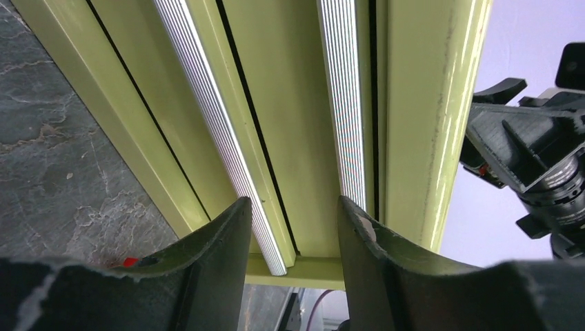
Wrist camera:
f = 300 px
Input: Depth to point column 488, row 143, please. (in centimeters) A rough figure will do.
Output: 22 cm
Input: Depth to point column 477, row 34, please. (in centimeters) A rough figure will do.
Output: 10 cm
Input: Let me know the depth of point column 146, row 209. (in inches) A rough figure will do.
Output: 7 in
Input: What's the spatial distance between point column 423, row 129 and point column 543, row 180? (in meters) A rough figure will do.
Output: 0.22 m
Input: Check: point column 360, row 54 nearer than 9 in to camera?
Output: Yes
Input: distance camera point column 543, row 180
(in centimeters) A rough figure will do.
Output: 26 cm
